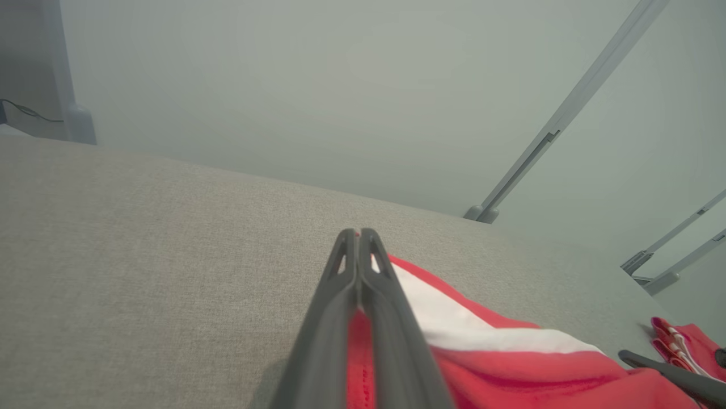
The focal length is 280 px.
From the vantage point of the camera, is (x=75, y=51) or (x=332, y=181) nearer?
(x=75, y=51)

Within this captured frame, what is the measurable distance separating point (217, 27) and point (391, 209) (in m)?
0.372

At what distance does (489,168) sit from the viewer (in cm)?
70.7

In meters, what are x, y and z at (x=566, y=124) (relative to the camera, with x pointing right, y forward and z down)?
(0.499, 0.665, -0.176)

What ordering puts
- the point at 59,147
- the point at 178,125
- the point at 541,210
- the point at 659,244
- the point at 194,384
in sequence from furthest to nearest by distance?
the point at 659,244
the point at 541,210
the point at 178,125
the point at 59,147
the point at 194,384

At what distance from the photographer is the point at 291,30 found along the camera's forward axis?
0.433m

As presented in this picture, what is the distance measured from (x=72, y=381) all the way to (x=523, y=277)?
0.417 meters

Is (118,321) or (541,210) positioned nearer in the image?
(118,321)

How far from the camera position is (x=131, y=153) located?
0.279 meters

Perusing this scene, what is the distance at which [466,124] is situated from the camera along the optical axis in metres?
0.614

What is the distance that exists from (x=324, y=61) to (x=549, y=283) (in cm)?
48.1

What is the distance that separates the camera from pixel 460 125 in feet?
2.015

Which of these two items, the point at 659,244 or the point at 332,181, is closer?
the point at 332,181

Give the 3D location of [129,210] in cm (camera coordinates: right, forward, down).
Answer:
(-18.8, 22.3, 1.1)

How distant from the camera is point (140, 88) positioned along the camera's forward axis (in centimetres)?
44.7

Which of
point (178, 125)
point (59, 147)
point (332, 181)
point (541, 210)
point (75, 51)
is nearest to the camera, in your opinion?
point (59, 147)

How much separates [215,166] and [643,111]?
102.5cm

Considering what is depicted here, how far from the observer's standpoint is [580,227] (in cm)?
92.9

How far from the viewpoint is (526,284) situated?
1.120 feet

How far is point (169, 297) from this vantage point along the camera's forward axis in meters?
0.182

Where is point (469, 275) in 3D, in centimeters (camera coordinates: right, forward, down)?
(12.2, 31.4, 8.8)

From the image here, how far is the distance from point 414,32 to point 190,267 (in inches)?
18.94

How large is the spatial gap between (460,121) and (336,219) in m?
0.428
